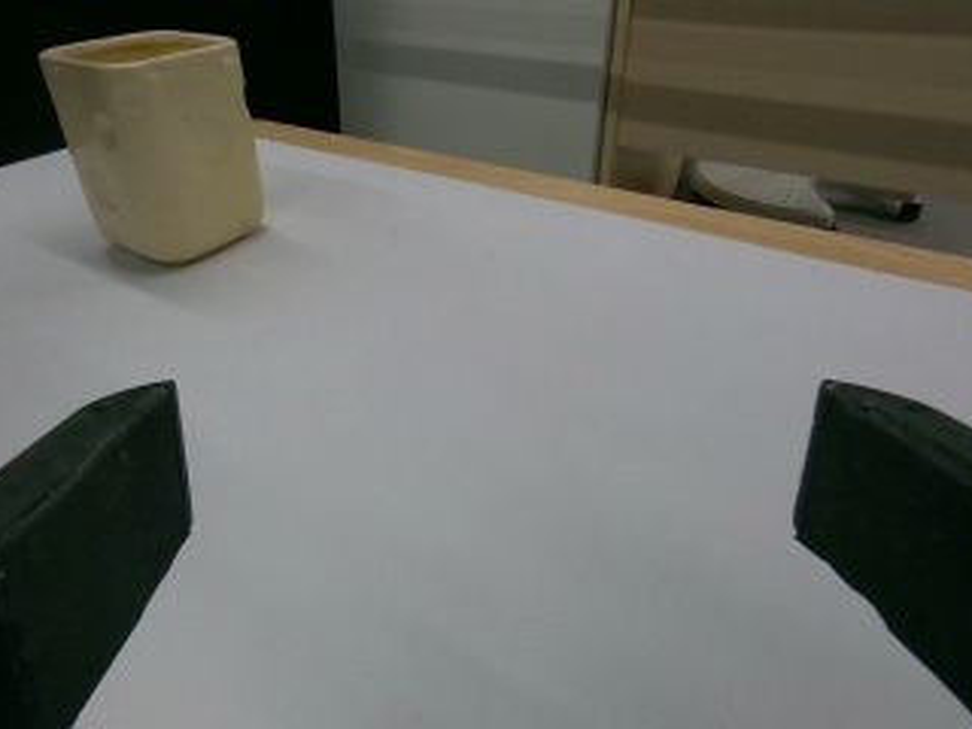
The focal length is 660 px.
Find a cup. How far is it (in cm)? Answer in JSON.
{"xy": [147, 86], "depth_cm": 31.8}
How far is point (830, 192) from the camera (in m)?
1.83
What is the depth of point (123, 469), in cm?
7.7
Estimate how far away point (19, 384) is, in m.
0.29
